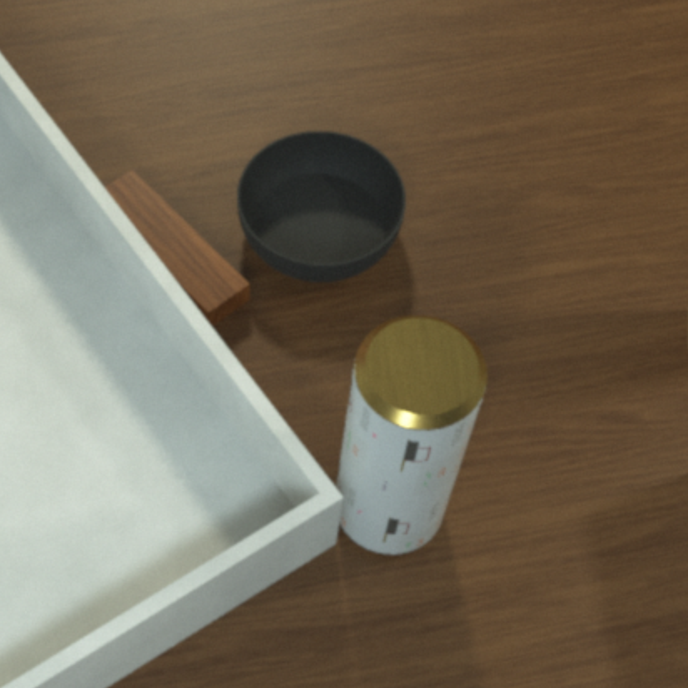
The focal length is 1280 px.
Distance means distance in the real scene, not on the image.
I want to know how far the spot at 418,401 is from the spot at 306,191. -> 249 millimetres
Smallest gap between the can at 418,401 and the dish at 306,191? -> 100 millimetres
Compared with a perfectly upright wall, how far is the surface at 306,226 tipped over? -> 90 degrees
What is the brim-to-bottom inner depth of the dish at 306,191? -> 25 millimetres
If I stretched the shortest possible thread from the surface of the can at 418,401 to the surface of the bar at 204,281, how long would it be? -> 110 millimetres
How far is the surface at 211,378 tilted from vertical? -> 1 degree
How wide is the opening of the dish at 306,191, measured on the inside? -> 87 millimetres
